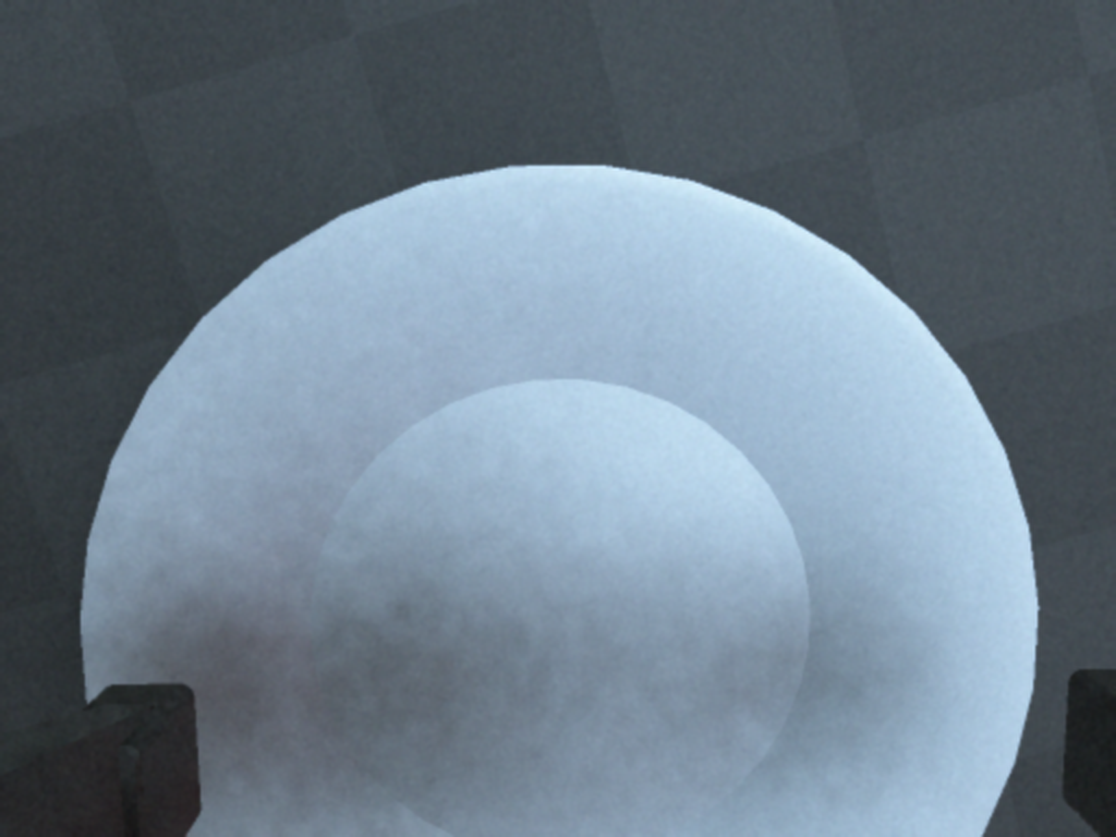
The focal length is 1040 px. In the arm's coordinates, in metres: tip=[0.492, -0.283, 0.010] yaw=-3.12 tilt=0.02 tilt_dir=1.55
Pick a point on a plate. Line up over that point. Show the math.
Plate: pixel (569, 532)
Spot straight below the gripper: (604, 588)
Gap right in the image ≈ -0.006 m
Gap up in the image ≈ 0.010 m
Image right, in the arm's axes = (cos(yaw), sin(yaw)) = (cos(-3.12), sin(-3.12)) = (-1.000, -0.022)
Image up, in the arm's axes = (-sin(yaw), cos(yaw)) = (0.022, -1.000)
Move = gap right · image right + gap up · image up = -0.006 · (-1.000, -0.022) + 0.010 · (0.022, -1.000) = (0.006, -0.010) m
New position = tip + move = (0.492, -0.283) + (0.006, -0.010) = (0.498, -0.293) m
Distance to move = √(0.006² + (-0.010)²) = 0.012 m
Lined up before moving (within 0.02 m)? 0.012 < 0.02, so yes
